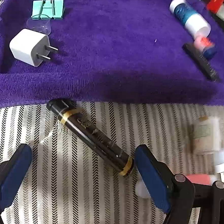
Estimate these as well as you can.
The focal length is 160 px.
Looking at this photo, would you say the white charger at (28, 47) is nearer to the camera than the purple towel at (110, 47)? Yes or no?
yes
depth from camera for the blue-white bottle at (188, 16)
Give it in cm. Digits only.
18.7
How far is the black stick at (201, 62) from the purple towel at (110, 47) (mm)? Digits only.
119
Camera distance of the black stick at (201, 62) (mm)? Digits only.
170
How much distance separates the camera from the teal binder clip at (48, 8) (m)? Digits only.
0.153
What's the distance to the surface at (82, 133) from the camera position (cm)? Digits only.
11.2
